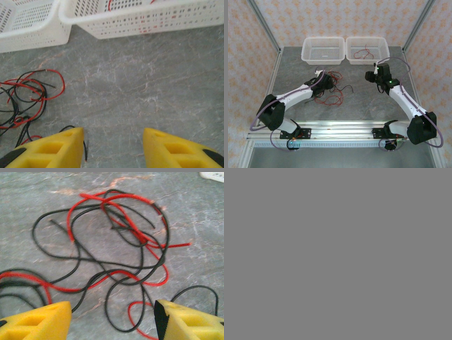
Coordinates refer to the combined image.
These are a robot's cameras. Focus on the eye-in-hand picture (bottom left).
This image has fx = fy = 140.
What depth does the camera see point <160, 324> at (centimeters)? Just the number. 8.1
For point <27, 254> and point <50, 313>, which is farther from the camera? point <27, 254>
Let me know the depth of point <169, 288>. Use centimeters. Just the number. 20.8
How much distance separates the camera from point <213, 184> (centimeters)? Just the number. 27.5
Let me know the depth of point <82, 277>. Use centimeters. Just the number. 18.2
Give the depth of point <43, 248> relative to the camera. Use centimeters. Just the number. 17.8
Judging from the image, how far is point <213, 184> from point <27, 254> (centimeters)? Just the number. 35.8
